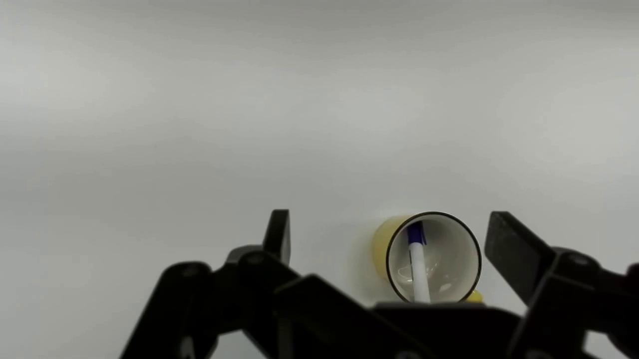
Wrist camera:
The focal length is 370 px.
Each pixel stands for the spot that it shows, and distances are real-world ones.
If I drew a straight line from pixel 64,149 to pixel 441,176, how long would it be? Approximately 43.7 cm
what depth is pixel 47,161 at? Approximately 41.1 cm
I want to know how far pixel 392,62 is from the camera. Approximately 44.8 cm
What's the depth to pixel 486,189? Approximately 44.9 cm
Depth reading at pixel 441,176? Approximately 44.5 cm
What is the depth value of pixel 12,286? Approximately 40.1 cm
